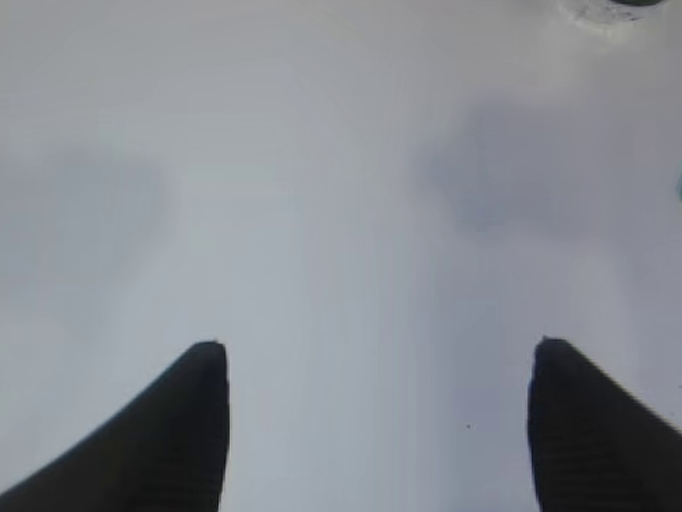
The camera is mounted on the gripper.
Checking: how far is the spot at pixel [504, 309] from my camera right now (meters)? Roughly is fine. The spot at pixel [504, 309] sits about 0.34 m away.
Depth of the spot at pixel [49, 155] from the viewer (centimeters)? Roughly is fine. Somewhere near 34 cm.
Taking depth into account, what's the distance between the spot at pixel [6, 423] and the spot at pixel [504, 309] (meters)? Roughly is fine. It's about 0.24 m.
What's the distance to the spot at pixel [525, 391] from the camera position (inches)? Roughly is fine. 13 in or so.
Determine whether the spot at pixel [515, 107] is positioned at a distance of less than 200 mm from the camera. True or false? False.
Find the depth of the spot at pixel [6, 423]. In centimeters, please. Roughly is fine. Estimated at 33 cm.
